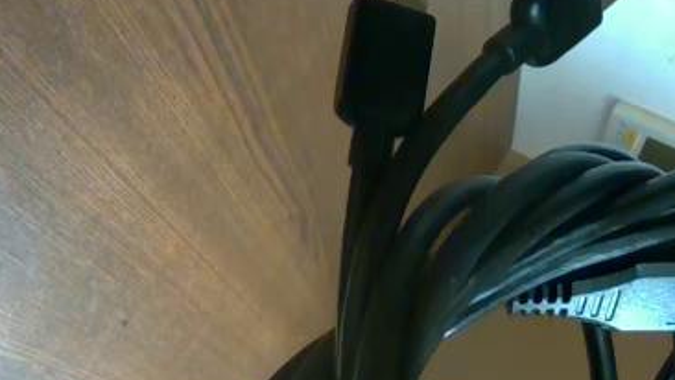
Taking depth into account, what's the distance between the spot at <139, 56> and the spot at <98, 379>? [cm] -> About 21.9 centimetres apart.
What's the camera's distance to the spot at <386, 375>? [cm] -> It's roughly 8.6 centimetres from the lens.
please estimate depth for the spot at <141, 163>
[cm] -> About 33.7 centimetres.
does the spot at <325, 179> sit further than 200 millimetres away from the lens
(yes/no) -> yes
